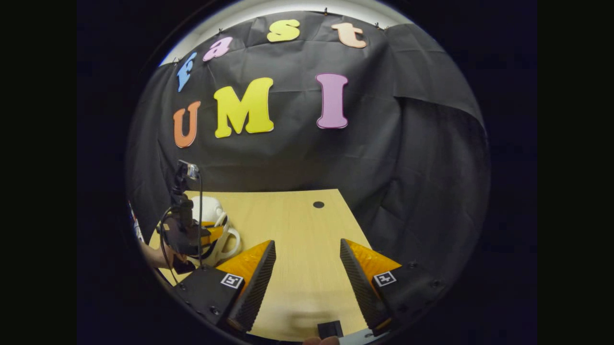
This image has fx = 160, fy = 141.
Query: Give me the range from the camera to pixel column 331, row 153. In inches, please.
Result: around 31.2 in
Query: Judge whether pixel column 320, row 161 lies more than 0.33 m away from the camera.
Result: yep
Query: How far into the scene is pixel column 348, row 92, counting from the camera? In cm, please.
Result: around 62.7 cm
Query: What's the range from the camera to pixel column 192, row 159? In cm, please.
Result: around 72.3 cm
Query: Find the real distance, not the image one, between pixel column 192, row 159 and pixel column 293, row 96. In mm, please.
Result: around 678 mm
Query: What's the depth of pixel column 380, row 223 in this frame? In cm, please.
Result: around 99.6 cm
